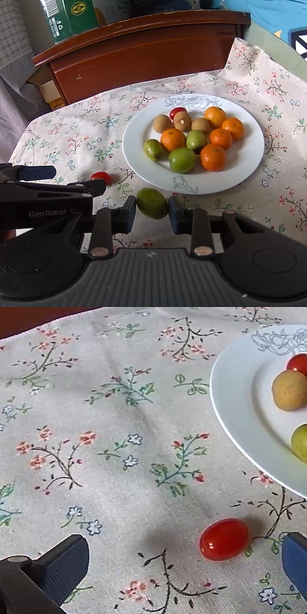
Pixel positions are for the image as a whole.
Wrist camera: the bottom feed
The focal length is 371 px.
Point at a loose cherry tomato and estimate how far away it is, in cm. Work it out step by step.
Location: (223, 539)
Edges: (198, 548), (250, 531)
Size in the image = √((250 − 198)² + (548 − 531)²) = 55 px
Real size ≈ 2.7 cm
Distance = focal length × real size ÷ size in the image = 371 × 2.7 ÷ 55 = 18.2 cm
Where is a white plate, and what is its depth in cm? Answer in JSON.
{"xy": [236, 415], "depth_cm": 23.0}
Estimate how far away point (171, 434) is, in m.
0.237
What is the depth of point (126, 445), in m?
0.226
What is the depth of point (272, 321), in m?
0.341
